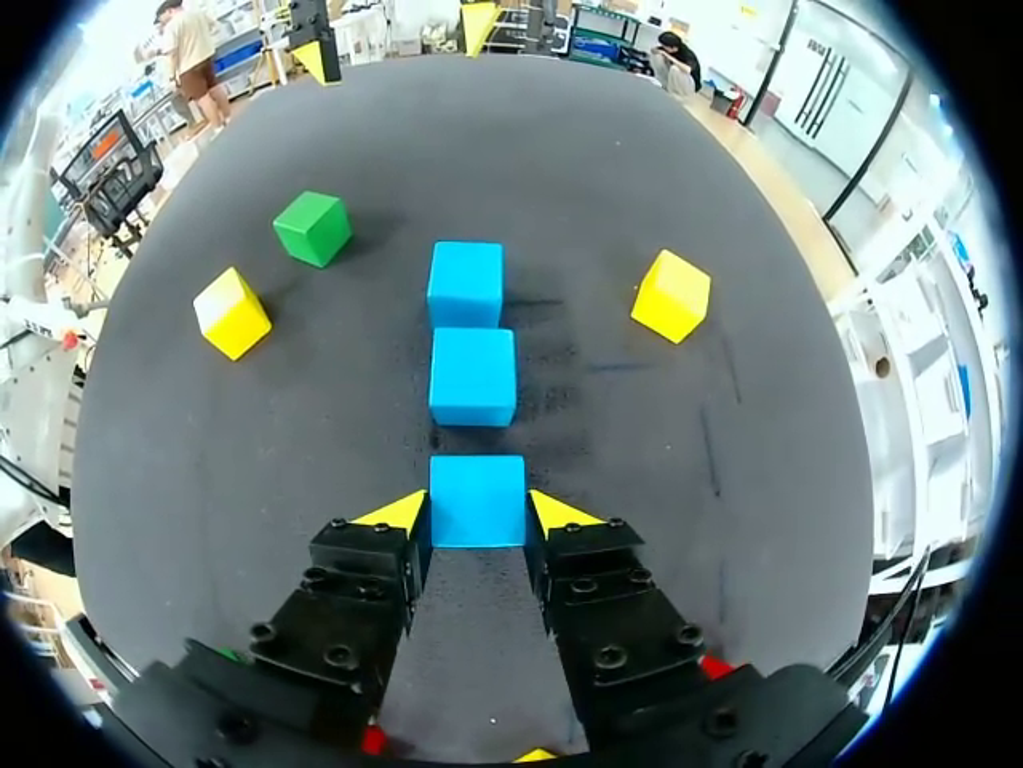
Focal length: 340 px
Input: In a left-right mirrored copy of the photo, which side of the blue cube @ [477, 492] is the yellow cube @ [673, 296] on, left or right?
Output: left
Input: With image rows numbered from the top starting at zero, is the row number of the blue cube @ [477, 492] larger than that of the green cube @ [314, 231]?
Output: yes
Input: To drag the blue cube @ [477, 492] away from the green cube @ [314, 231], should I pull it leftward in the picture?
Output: no
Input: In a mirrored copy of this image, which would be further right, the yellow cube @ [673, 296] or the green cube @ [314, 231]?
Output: the green cube
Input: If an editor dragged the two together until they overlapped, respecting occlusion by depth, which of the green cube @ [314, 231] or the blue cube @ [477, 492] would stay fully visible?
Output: the blue cube
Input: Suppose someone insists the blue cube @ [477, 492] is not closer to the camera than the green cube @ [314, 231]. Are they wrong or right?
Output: wrong
